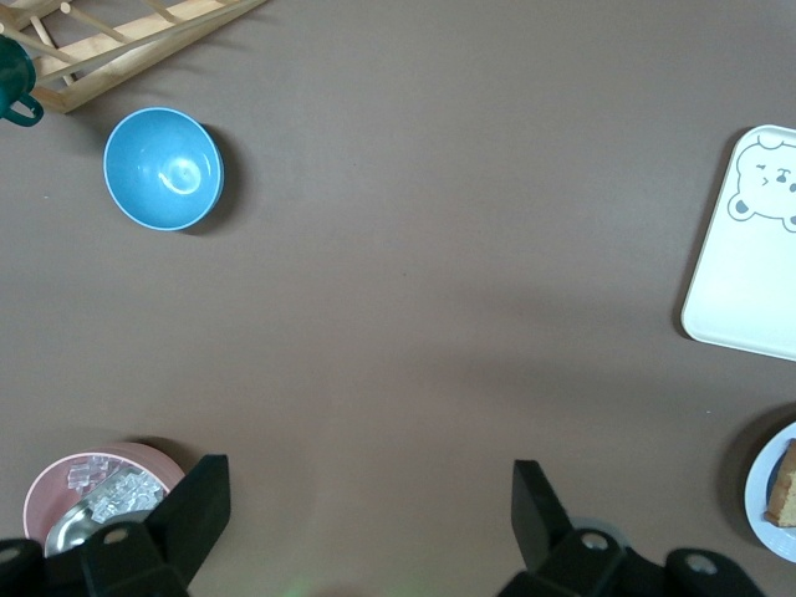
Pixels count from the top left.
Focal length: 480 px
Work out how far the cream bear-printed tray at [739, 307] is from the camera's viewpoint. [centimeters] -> 60.2 centimeters
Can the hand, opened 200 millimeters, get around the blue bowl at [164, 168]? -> yes
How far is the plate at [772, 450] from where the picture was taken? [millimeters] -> 606 millimeters
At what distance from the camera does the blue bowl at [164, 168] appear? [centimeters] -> 57.4 centimeters
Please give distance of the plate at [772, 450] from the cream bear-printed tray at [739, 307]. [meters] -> 0.187 meters
